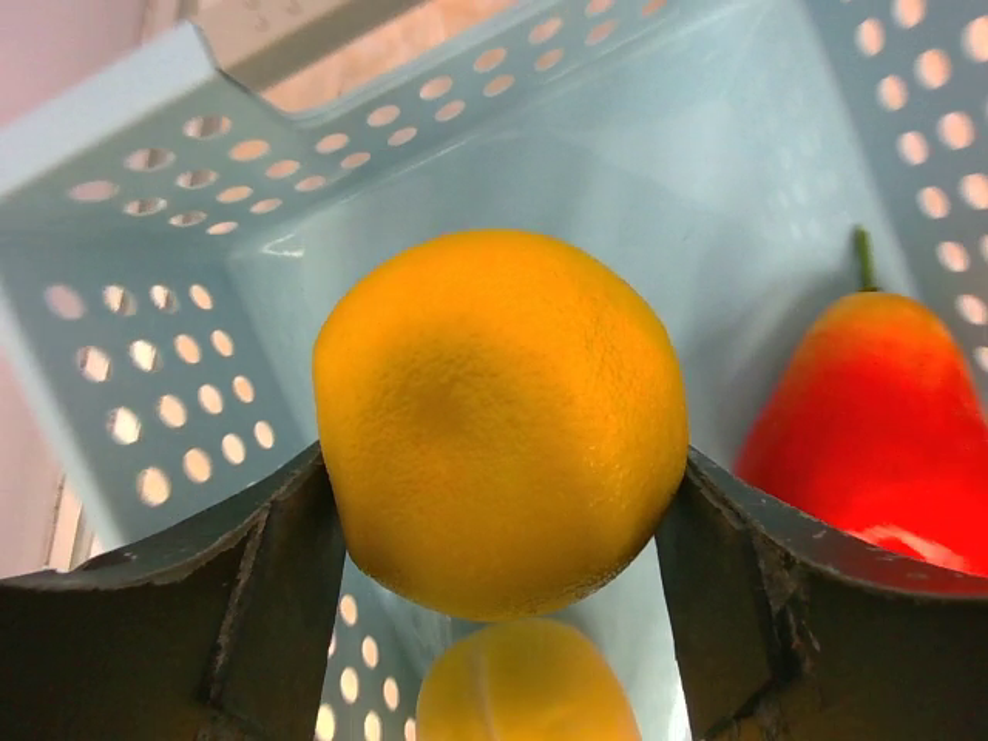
the depth move for the orange fruit near <499, 382> to reach the light blue basket near <704, 142>, relative to the camera, is farther
The horizontal direction the light blue basket near <704, 142> must move in the image to reach the orange fruit near <499, 382> is left.
The translation of the smooth yellow ball fruit near <527, 680> that puts it where the red fruit near <869, 436> is, in camera coordinates, is 8 cm to the right, 7 cm up and 2 cm back.
